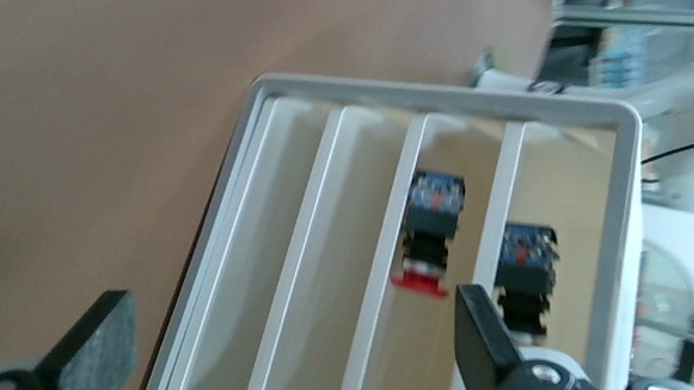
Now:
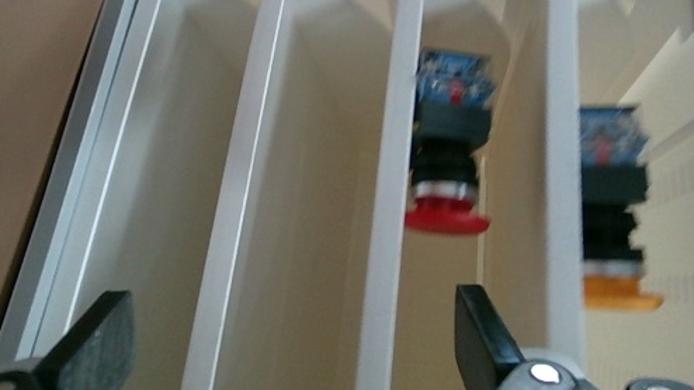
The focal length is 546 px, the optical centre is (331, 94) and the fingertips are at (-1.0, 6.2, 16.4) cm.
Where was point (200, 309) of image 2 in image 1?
[264, 335]
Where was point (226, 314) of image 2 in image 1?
[279, 339]
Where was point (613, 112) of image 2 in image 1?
[531, 229]
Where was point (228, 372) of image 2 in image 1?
[276, 379]
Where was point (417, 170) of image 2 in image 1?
[407, 250]
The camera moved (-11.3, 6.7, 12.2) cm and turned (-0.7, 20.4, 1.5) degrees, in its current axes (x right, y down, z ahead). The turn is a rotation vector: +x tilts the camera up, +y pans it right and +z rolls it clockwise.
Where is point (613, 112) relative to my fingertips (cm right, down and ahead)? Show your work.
Same point in image 1: (531, 229)
Lens distortion: small
Corrected for the turn = (531, 229) rotated by (0.7, -20.4, -1.5) degrees = (331, 211)
Parallax in x = 331 - 613 = -282 px
Pixels from centre = 331 - 331 = 0 px
Depth = (focal length * move right - pixels from centre * move ahead) / parallax = (546 * (-11.3) - 0 * 12.2) / (-282) = (-6169.8 - 0) / (-282) = -6169.8 / (-282) = 21.9 cm
Right of the camera = (x - centre x) * depth / focal length = (613 - 331) * 21.9 / 546 = 11.3 cm
Down from the camera = (y - centre y) * depth / focal length = (112 - 94) * 21.9 / 546 = 0.7 cm
From the fingertips = (right, down, depth) - fingertips = (11.3, 0.7, 21.9) - (-1.0, 6.2, 16.4) = (12.3, -5.5, 5.5) cm
Between the fingers? no
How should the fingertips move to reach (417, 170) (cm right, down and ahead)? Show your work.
Same point in image 1: (407, 250)
Lens distortion: small
Corrected for the turn = (407, 250) rotated by (0.7, -20.4, -1.5) degrees = (214, 245)
Parallax in x = 214 - 417 = -203 px
Pixels from centre = 214 - 331 = -117 px
Depth = (focal length * move right - pixels from centre * move ahead) / parallax = (546 * (-11.3) - (-117) * 12.2) / (-203) = (-6169.8 - (-1427.4)) / (-203) = -4742.4 / (-203) = 23.4 cm
Right of the camera = (x - centre x) * depth / focal length = (417 - 331) * 23.4 / 546 = 3.7 cm
Down from the camera = (y - centre y) * depth / focal length = (170 - 94) * 23.4 / 546 = 3.3 cm
From the fingertips = (right, down, depth) - fingertips = (3.7, 3.3, 23.4) - (-1.0, 6.2, 16.4) = (4.7, -2.9, 7.0) cm
Between the fingers? no
